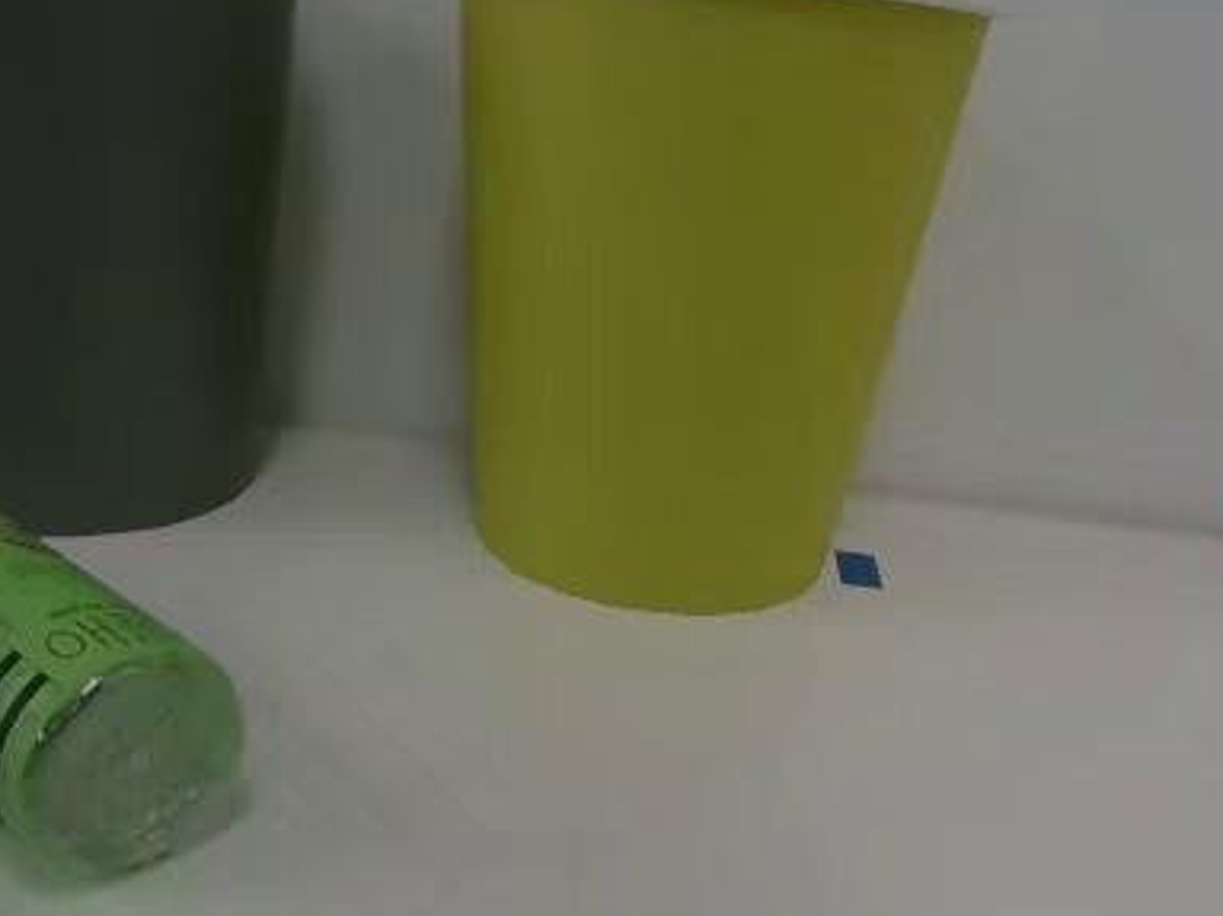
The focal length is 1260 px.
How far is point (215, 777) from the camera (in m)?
0.329
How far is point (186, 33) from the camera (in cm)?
42.7
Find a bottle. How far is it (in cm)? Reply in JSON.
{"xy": [23, 684], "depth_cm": 29.3}
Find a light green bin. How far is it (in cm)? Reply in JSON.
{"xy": [688, 266], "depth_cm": 42.7}
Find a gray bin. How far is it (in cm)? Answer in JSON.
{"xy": [78, 161], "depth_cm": 43.0}
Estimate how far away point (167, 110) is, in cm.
43.7
